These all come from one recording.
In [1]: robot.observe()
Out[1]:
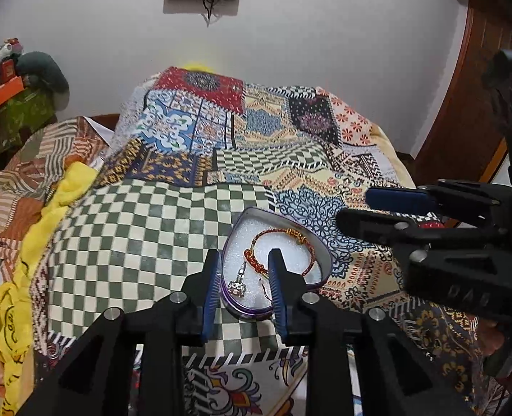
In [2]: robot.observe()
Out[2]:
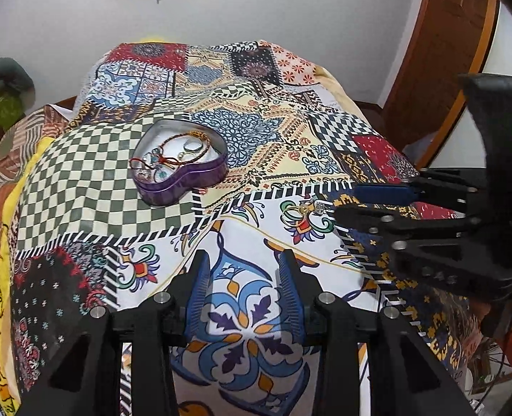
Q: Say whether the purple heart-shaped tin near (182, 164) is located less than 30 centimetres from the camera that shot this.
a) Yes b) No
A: a)
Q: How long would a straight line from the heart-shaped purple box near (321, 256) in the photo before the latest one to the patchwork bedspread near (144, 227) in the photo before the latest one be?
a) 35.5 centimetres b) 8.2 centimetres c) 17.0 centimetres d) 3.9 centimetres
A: c)
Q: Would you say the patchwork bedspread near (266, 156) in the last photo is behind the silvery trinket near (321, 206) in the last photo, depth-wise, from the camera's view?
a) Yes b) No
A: a)
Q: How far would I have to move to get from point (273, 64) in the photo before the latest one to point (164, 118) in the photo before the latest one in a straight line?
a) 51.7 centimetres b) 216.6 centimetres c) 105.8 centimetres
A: c)
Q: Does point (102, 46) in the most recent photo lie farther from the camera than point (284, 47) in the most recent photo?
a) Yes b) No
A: b)
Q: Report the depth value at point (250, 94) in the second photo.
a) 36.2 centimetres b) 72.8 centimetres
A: a)
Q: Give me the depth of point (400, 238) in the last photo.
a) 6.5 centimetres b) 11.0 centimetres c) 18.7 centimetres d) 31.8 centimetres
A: b)
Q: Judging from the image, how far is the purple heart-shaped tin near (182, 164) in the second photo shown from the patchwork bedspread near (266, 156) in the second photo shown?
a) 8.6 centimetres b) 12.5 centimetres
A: a)
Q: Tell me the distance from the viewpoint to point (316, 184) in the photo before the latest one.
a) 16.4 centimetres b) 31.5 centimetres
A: b)
